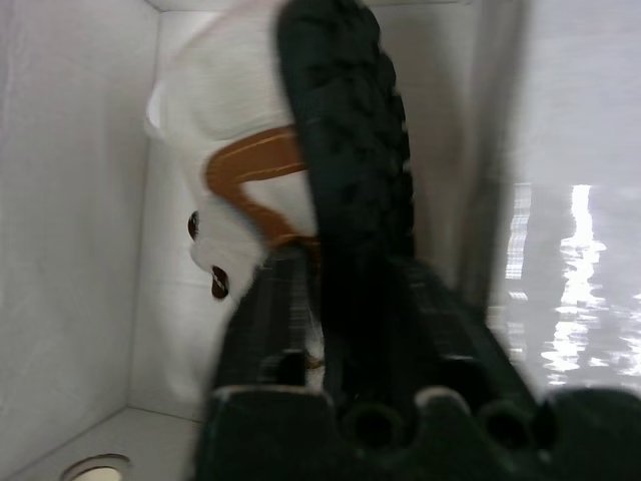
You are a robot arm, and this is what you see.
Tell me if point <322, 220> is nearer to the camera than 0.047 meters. no
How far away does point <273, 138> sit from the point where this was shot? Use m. 0.094 meters
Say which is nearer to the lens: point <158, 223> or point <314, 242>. point <314, 242>
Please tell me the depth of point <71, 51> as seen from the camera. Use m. 0.186 meters
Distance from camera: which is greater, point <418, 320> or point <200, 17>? point <200, 17>
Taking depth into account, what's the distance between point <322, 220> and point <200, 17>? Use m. 0.189 meters
